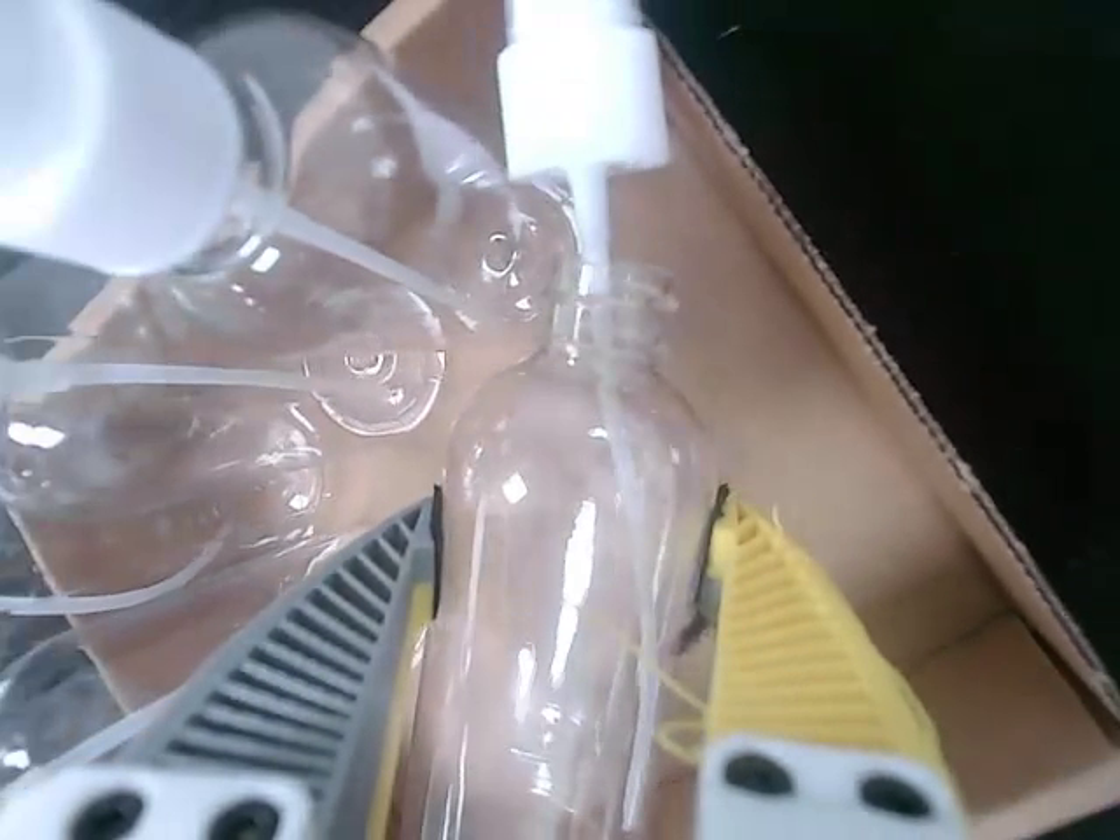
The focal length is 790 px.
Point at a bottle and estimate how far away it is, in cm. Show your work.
Position in the image: (534, 735)
Endpoints: (445, 542), (694, 572)
Span in the image = sqrt((694 - 445)^2 + (572 - 542)^2) = 251 px
Real span: about 3.8 cm
Distance from the camera = focal length * real span / span in the image = 790 * 3.8 / 251 = 12.0 cm
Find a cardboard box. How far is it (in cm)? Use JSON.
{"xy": [823, 429], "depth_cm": 16.1}
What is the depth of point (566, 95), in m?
0.095
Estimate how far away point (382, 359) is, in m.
0.192
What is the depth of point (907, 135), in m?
0.153
